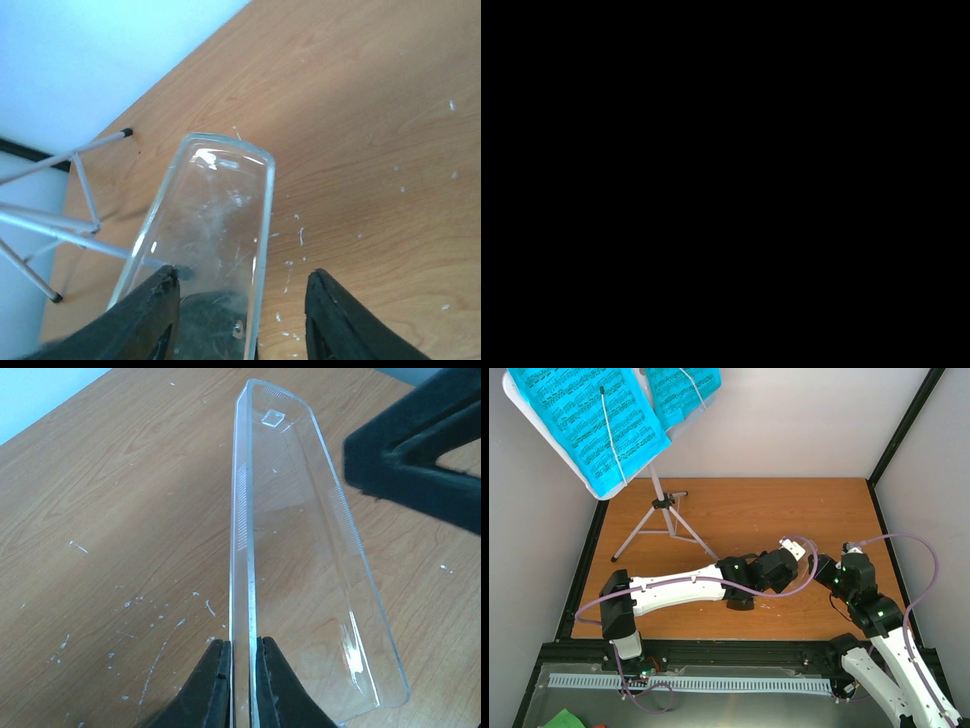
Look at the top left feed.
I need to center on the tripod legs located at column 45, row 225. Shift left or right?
left
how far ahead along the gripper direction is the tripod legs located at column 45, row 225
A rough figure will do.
roughly 0.25 m
